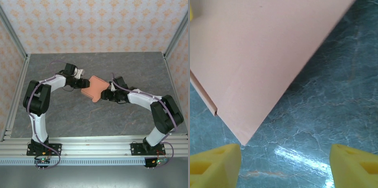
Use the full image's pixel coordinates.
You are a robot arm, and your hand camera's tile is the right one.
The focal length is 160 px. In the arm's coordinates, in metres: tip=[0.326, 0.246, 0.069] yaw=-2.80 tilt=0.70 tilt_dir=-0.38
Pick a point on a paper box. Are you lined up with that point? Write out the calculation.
Paper box: at (255, 48)
Where the gripper would land if it went straight down: (316, 131)
Error right in the image ≈ -0.030 m
Error up in the image ≈ 0.066 m
Image right, in the arm's axes = (cos(yaw), sin(yaw)) = (cos(-2.80), sin(-2.80)) = (-0.942, -0.335)
Image up, in the arm's axes = (-sin(yaw), cos(yaw)) = (0.335, -0.942)
Move = error right · image right + error up · image up = -0.030 · (-0.942, -0.335) + 0.066 · (0.335, -0.942) = (0.050, -0.052) m
Goal = tip + move = (0.326, 0.246) + (0.050, -0.052) = (0.376, 0.194) m
Distance to move = √(0.050² + (-0.052)²) = 0.072 m
Lined up (within 0.02 m)? 0.072 ≥ 0.02, so no
